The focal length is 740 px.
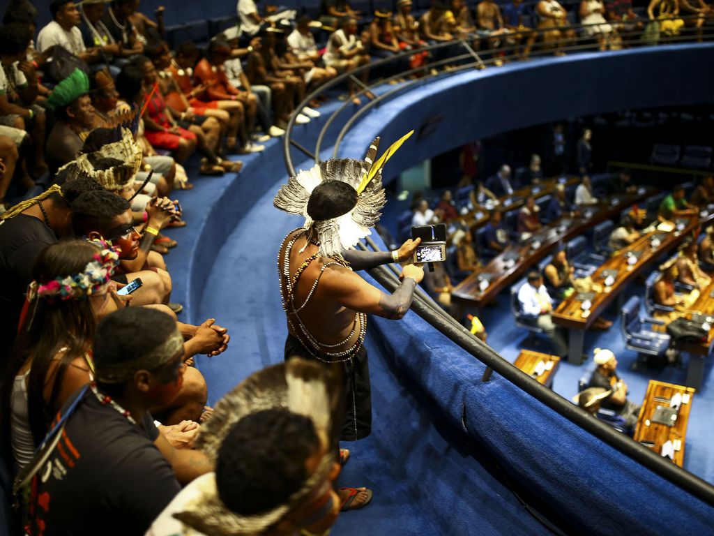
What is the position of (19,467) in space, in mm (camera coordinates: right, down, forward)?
(-1110, 654, 2416)

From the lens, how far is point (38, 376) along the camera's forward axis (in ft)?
7.41

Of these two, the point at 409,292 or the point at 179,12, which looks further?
the point at 179,12

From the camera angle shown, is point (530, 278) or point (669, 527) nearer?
point (669, 527)

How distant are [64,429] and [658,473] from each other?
1.71 meters

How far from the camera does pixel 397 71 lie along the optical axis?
11820mm

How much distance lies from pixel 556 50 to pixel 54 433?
12806mm

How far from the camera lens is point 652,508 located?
2.45m

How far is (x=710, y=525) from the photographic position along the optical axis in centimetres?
238

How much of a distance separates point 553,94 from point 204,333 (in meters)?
12.2

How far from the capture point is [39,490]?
1942 millimetres

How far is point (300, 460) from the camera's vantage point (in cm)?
150

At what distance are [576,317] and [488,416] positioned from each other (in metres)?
6.82

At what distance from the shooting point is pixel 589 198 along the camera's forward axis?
14.2m

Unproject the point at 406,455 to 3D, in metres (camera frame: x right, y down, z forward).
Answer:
(0.23, 0.86, 3.37)

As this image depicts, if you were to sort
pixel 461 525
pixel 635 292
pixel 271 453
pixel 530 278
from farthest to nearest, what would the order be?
pixel 635 292, pixel 530 278, pixel 461 525, pixel 271 453

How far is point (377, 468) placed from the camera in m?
3.34

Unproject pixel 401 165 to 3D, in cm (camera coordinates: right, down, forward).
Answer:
(64, -149, 1070)

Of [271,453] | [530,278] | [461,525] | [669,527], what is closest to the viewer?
[271,453]

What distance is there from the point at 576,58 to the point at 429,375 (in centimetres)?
1164

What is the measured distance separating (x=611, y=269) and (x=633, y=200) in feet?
14.0

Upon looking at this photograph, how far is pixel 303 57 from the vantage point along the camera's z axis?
9508 mm

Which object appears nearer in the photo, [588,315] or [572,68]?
[588,315]
